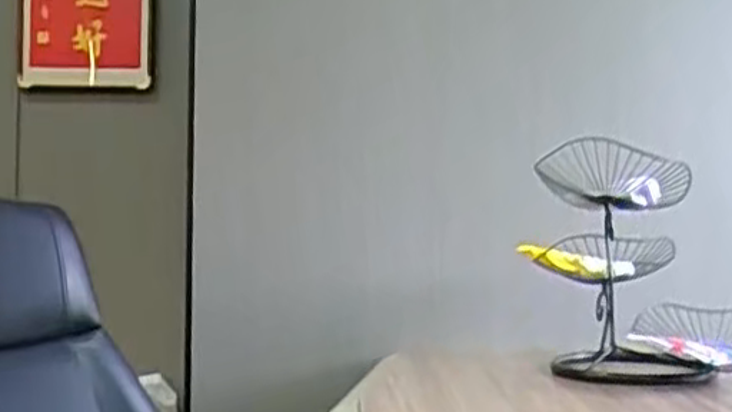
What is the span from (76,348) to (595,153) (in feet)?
3.056

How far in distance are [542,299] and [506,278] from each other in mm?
75

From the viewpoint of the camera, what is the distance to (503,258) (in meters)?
1.621

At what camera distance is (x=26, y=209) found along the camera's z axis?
1440 millimetres

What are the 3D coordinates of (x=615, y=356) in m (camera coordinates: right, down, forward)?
(0.398, 0.240, 1.426)

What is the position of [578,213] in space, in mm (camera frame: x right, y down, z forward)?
(359, 13, 1509)

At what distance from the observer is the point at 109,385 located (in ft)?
5.050

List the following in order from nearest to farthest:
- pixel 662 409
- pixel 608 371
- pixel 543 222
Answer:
1. pixel 662 409
2. pixel 608 371
3. pixel 543 222

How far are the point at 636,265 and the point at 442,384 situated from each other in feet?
1.410

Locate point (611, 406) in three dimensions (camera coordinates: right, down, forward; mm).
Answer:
(335, 275, 1225)

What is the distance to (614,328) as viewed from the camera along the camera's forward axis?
1570mm

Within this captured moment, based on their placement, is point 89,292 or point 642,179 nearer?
point 642,179

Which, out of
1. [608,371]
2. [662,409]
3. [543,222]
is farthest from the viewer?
[543,222]

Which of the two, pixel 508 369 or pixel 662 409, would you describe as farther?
pixel 508 369

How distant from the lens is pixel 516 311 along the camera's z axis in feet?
5.427

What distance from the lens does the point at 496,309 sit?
1670 mm

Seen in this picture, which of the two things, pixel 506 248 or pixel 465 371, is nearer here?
pixel 465 371

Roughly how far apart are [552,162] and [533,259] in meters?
0.217

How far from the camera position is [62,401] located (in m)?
1.473

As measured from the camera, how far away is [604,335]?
158.6 centimetres

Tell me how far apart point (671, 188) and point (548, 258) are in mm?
245

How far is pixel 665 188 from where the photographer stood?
57.81 inches

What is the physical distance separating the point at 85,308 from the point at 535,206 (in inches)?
31.66
